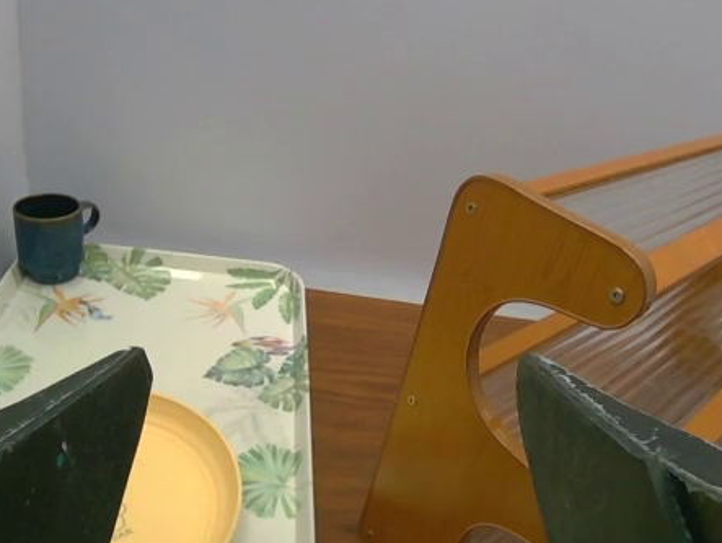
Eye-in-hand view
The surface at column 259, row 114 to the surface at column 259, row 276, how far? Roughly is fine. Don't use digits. nineteen centimetres
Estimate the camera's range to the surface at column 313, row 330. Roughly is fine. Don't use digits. sixty-nine centimetres
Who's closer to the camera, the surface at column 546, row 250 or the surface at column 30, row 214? the surface at column 546, row 250
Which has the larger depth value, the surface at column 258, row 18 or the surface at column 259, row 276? the surface at column 259, row 276
